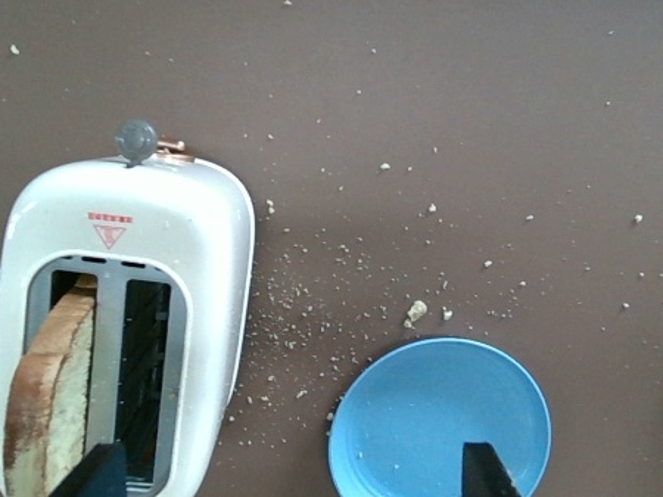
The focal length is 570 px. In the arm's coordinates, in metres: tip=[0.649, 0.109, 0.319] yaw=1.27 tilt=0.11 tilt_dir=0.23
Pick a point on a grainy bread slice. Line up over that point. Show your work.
Grainy bread slice: at (43, 446)
Spot straight below the gripper: (297, 241)
Error right in the picture ≈ -0.116 m
Error up in the picture ≈ -0.047 m
Picture right, in the arm's axes = (cos(yaw), sin(yaw)) = (cos(1.27), sin(1.27)) = (0.296, 0.955)
Picture up, in the arm's axes = (-sin(yaw), cos(yaw)) = (-0.955, 0.296)
Move = error right × picture right + error up × picture up = -0.116 × (0.296, 0.955) + (-0.047) × (-0.955, 0.296) = (0.011, -0.125) m
New position = tip + move = (0.649, 0.109) + (0.011, -0.125) = (0.660, -0.016) m
Length of the move = √(0.011² + (-0.125)²) = 0.125 m
Lined up before the move (within 0.02 m)? 0.125 ≥ 0.02, so no
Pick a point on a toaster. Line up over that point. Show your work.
Toaster: at (155, 221)
Spot straight below the gripper: (297, 241)
Error right in the picture ≈ -0.076 m
Error up in the picture ≈ 0.045 m
Picture right, in the arm's axes = (cos(yaw), sin(yaw)) = (cos(1.27), sin(1.27)) = (0.296, 0.955)
Picture up, in the arm's axes = (-sin(yaw), cos(yaw)) = (-0.955, 0.296)
Move = error right × picture right + error up × picture up = -0.076 × (0.296, 0.955) + 0.045 × (-0.955, 0.296) = (-0.065, -0.059) m
New position = tip + move = (0.649, 0.109) + (-0.065, -0.059) = (0.584, 0.050) m
Length of the move = √((-0.065)² + (-0.059)²) = 0.088 m
Lined up before the move (within 0.02 m)? 0.088 ≥ 0.02, so no
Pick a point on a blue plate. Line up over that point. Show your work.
Blue plate: at (439, 394)
Spot straight below the gripper: (297, 241)
Error right in the picture ≈ 0.123 m
Error up in the picture ≈ -0.140 m
Picture right, in the arm's axes = (cos(yaw), sin(yaw)) = (cos(1.27), sin(1.27)) = (0.296, 0.955)
Picture up, in the arm's axes = (-sin(yaw), cos(yaw)) = (-0.955, 0.296)
Move = error right × picture right + error up × picture up = 0.123 × (0.296, 0.955) + (-0.140) × (-0.955, 0.296) = (0.170, 0.076) m
New position = tip + move = (0.649, 0.109) + (0.170, 0.076) = (0.819, 0.185) m
Length of the move = √(0.170² + 0.076²) = 0.186 m
Lined up before the move (within 0.02 m)? 0.186 ≥ 0.02, so no
